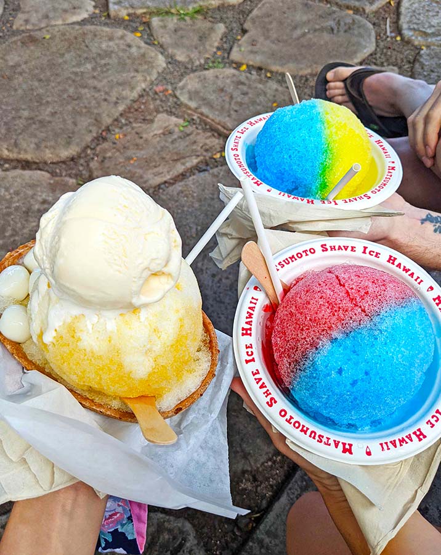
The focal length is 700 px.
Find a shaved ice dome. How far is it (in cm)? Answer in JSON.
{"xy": [351, 345], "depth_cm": 47.8}
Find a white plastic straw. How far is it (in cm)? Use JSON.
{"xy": [261, 235], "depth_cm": 50.3}
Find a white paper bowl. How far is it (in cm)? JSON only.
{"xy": [365, 200], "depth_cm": 58.2}
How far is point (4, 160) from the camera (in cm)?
85.8
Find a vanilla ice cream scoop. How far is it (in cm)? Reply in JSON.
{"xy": [109, 246], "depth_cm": 41.2}
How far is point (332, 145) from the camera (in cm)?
60.5
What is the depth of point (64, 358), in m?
0.454
